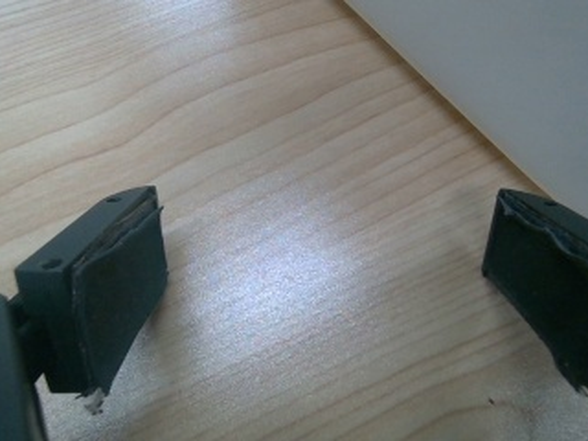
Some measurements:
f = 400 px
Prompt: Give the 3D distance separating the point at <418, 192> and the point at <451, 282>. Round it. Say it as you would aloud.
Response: One inch.

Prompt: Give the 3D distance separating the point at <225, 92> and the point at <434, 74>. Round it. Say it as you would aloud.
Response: Three inches.

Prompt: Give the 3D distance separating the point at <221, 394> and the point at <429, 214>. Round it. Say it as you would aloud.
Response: Three inches.

